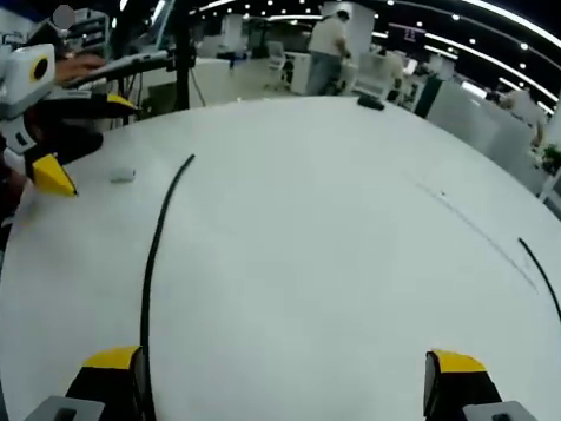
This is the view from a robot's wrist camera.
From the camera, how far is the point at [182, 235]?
I'd estimate 22.6 cm.
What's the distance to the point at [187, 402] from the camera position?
Its depth is about 11.2 cm.
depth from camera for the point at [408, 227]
Approximately 27.9 cm.
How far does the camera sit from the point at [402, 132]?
Around 61.5 cm.
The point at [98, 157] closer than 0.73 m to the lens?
Yes
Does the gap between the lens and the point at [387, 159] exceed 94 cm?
No
